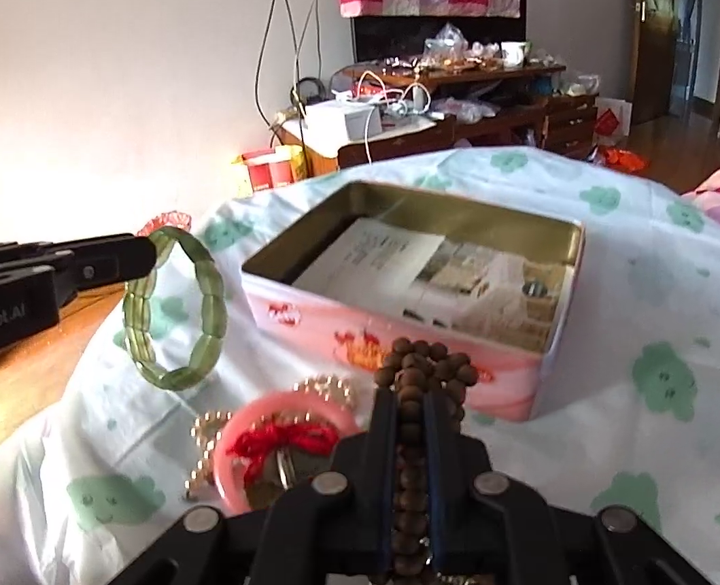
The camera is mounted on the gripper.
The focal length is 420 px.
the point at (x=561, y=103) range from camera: 150.8 centimeters
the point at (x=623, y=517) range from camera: 5.7 centimeters
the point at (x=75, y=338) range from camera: 125.6 centimeters
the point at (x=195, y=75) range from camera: 121.7 centimeters
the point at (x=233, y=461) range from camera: 18.7 centimeters
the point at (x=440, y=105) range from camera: 132.0 centimeters
